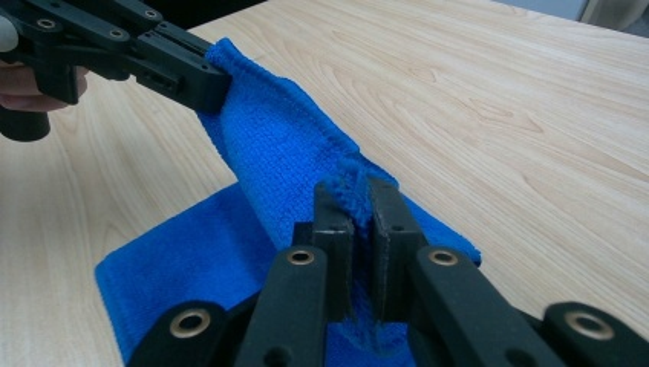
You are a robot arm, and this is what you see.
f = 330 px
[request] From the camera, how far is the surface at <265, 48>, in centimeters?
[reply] roughly 38.3 cm
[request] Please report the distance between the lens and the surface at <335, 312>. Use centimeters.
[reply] roughly 7.8 cm
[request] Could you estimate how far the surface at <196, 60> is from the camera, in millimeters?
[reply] roughly 146 mm
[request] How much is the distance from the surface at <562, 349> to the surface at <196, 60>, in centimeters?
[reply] roughly 15.5 cm
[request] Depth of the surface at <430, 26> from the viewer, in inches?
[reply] roughly 14.8 in
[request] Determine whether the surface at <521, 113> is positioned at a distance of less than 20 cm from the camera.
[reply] no
